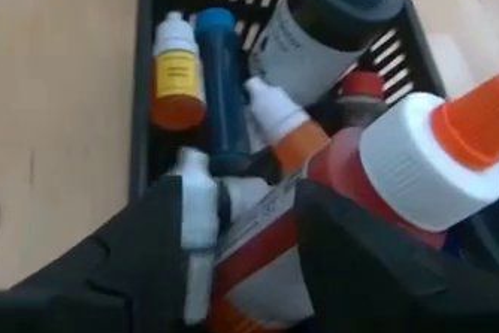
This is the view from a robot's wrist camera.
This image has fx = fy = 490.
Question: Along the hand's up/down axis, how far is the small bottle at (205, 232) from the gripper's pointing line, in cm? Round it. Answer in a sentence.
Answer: For the arm to point straight at the small bottle at (205, 232), its up/down shift in the gripper's own frame is 2 cm down.

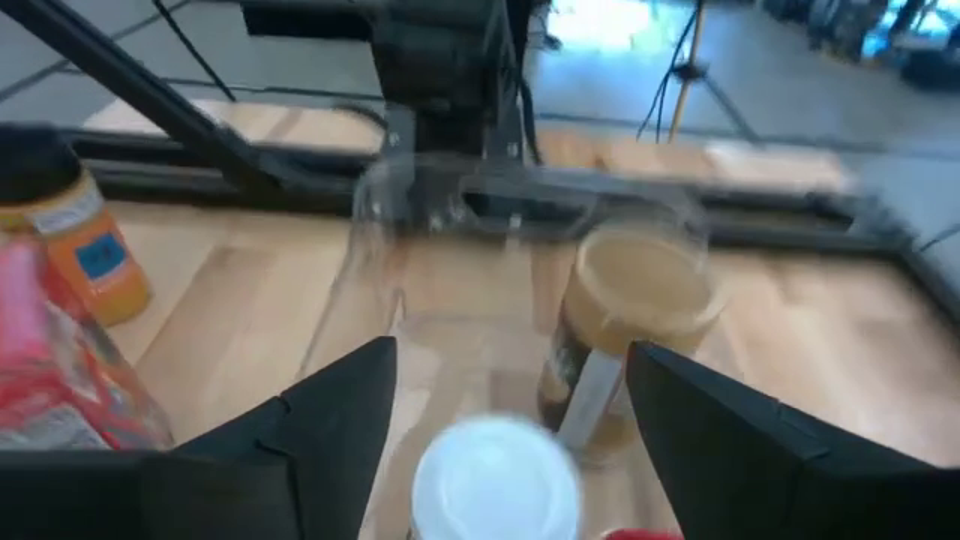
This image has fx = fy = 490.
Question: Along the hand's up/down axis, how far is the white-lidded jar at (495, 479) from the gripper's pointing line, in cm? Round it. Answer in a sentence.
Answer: For the arm to point straight at the white-lidded jar at (495, 479), its up/down shift in the gripper's own frame is 4 cm down.

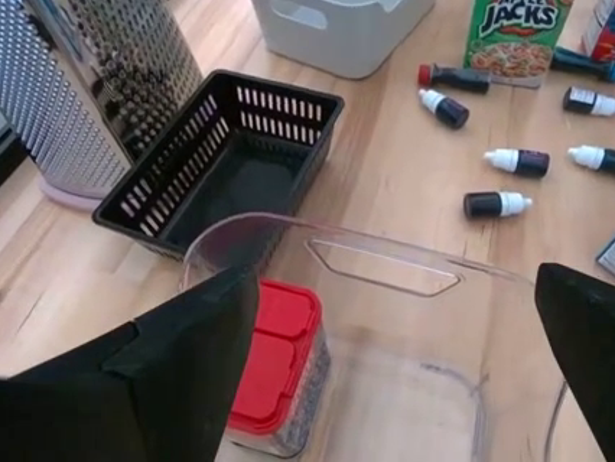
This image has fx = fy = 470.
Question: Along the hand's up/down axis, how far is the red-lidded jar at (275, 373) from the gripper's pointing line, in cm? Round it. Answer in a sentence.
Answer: For the arm to point straight at the red-lidded jar at (275, 373), its up/down shift in the gripper's own frame is 8 cm down.

